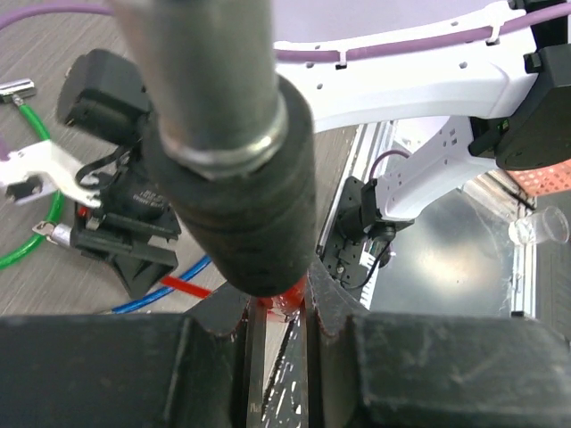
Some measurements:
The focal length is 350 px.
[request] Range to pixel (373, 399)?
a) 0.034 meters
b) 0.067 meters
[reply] a)
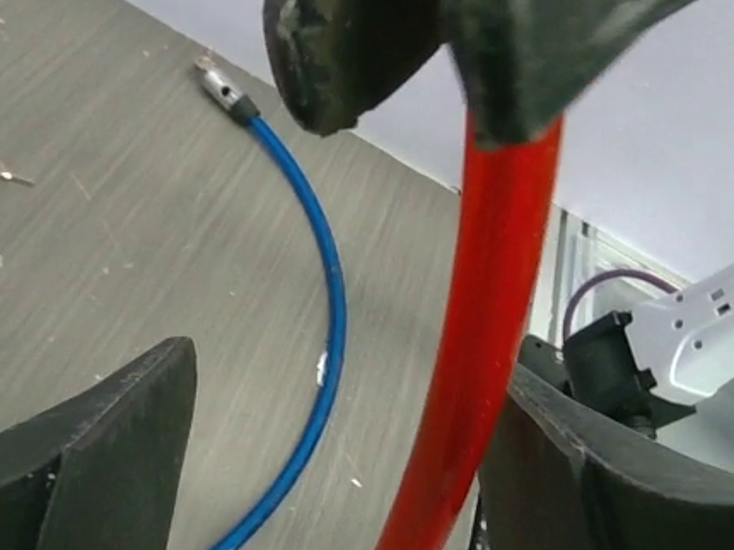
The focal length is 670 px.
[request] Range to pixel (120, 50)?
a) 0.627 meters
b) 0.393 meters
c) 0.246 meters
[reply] a)
